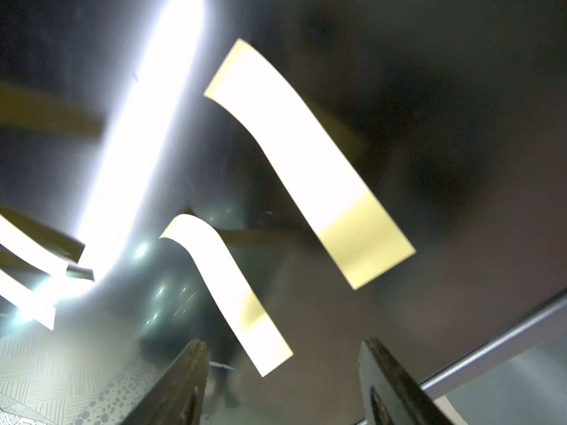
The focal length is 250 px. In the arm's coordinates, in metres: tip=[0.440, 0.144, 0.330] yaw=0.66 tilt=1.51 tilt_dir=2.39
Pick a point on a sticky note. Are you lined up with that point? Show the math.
Sticky note: at (231, 297)
Going straight down, the gripper lands at: (282, 354)
Error right in the picture ≈ -0.002 m
Error up in the picture ≈ 0.020 m
Picture right, in the arm's axes = (cos(yaw), sin(yaw)) = (cos(0.66), sin(0.66)) = (0.790, 0.613)
Picture up, in the arm's axes = (-sin(yaw), cos(yaw)) = (-0.613, 0.790)
Move = error right · picture right + error up · picture up = -0.002 · (0.790, 0.613) + 0.020 · (-0.613, 0.790) = (-0.014, 0.015) m
Goal = tip + move = (0.440, 0.144) + (-0.014, 0.015) = (0.426, 0.159) m
Length of the move = √((-0.014)² + 0.015²) = 0.021 m
Lined up (within 0.02 m)? 0.021 ≥ 0.02, so no
